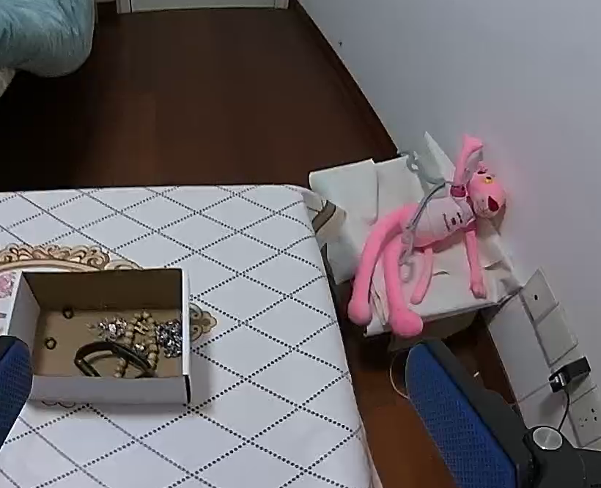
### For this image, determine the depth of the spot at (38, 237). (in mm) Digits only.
517

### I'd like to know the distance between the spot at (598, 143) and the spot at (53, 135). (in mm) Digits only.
1487

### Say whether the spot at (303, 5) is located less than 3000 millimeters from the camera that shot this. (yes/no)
Yes

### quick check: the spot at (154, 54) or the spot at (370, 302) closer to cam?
spot at (370, 302)

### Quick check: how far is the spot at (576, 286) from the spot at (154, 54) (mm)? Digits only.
1750

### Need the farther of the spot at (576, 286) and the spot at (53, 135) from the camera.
spot at (53, 135)

